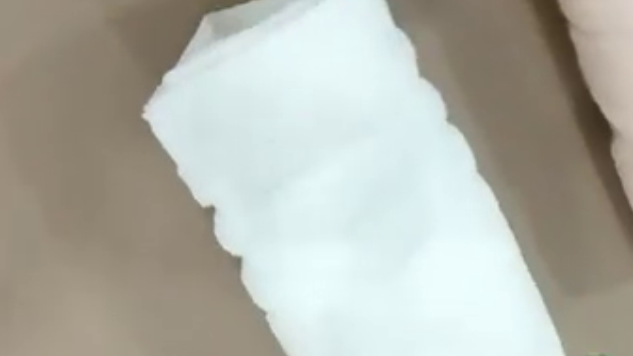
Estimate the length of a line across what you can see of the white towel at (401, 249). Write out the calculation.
Real size ≈ 8.2 cm
Endpoints: (271, 325), (493, 197)
Size in pixels = √((493 − 271)² + (325 − 197)²) = 256 px
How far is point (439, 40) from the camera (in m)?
0.266
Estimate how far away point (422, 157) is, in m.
0.202
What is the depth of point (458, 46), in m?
0.269
